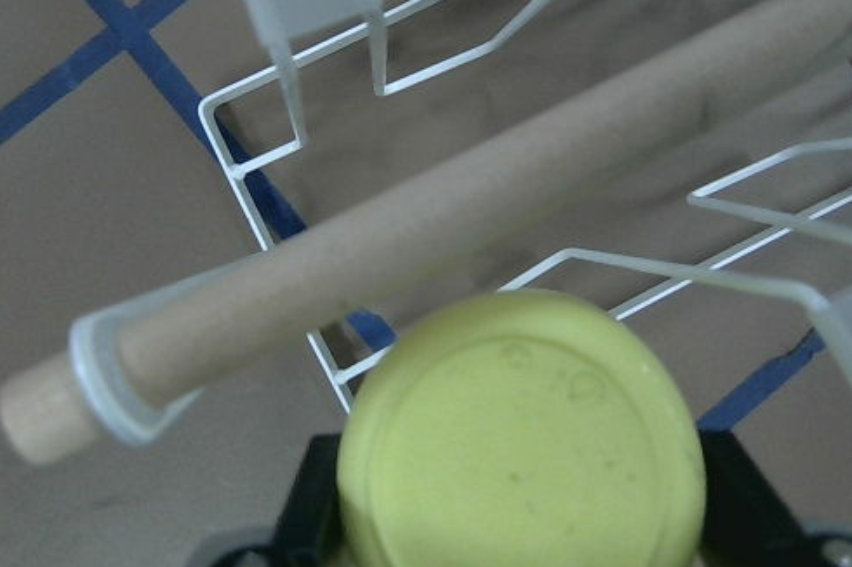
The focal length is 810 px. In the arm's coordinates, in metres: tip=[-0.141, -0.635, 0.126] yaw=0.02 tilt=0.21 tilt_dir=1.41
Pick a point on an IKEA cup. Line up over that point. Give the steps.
IKEA cup: at (520, 449)
Where the gripper would land: (518, 470)
Error right in the image ≈ -0.003 m
Error up in the image ≈ 0.011 m
Image right, in the arm's axes = (cos(yaw), sin(yaw)) = (cos(0.02), sin(0.02)) = (1.000, 0.020)
Image up, in the arm's axes = (-sin(yaw), cos(yaw)) = (-0.020, 1.000)
Move = error right * image right + error up * image up = -0.003 * (1.000, 0.020) + 0.011 * (-0.020, 1.000) = (-0.003, 0.011) m
Target = tip + move = (-0.141, -0.635) + (-0.003, 0.011) = (-0.144, -0.624) m
Distance to move = sqrt((-0.003)^2 + 0.011^2) = 0.011 m
Lined up before moving (within 0.02 m)? 0.011 < 0.02, so yes
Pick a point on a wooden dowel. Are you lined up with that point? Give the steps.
Wooden dowel: at (595, 119)
Where the gripper would land: (518, 470)
Error right in the image ≈ 0.006 m
Error up in the image ≈ 0.060 m
Image right, in the arm's axes = (cos(yaw), sin(yaw)) = (cos(0.02), sin(0.02)) = (1.000, 0.020)
Image up, in the arm's axes = (-sin(yaw), cos(yaw)) = (-0.020, 1.000)
Move = error right * image right + error up * image up = 0.006 * (1.000, 0.020) + 0.060 * (-0.020, 1.000) = (0.005, 0.060) m
Target = tip + move = (-0.141, -0.635) + (0.005, 0.060) = (-0.136, -0.575) m
Distance to move = sqrt(0.005^2 + 0.060^2) = 0.060 m
Lined up (within 0.02 m)? 0.060 >= 0.02, so no
